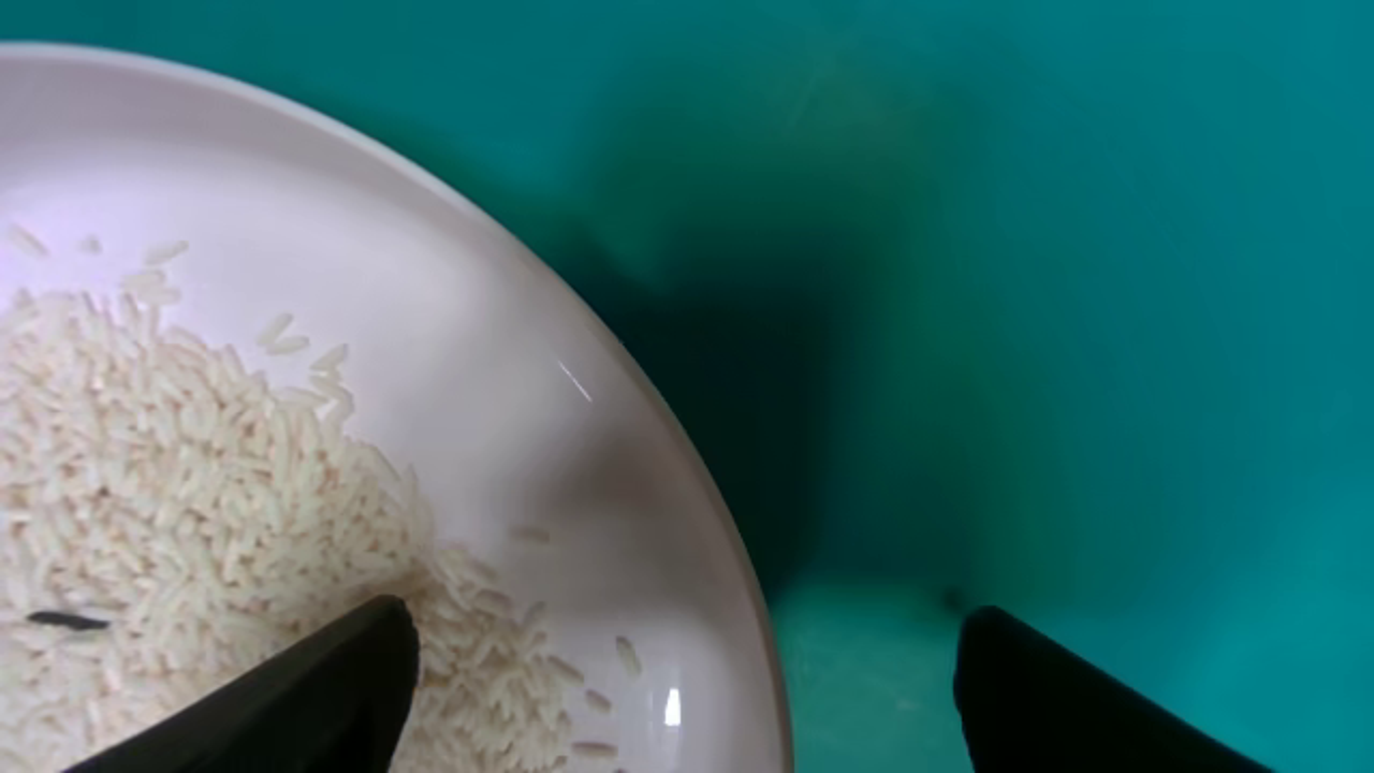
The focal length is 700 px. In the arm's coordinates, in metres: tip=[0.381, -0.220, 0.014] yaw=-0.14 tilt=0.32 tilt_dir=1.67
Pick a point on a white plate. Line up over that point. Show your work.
White plate: at (155, 153)
Where the gripper would land: (685, 617)
Gap right in the picture: about -0.070 m
Gap up in the picture: about 0.064 m
Picture right, in the arm's axes = (cos(yaw), sin(yaw)) = (cos(-0.14), sin(-0.14)) = (0.990, -0.140)
Picture up, in the arm's axes = (-sin(yaw), cos(yaw)) = (0.140, 0.990)
Move = gap right * picture right + gap up * picture up = -0.070 * (0.990, -0.140) + 0.064 * (0.140, 0.990) = (-0.060, 0.073) m
Goal = tip + move = (0.381, -0.220) + (-0.060, 0.073) = (0.321, -0.147) m
Length of the move = sqrt((-0.060)^2 + 0.073^2) = 0.094 m
Lined up before moving (within 0.02 m)? 0.094 >= 0.02, so no
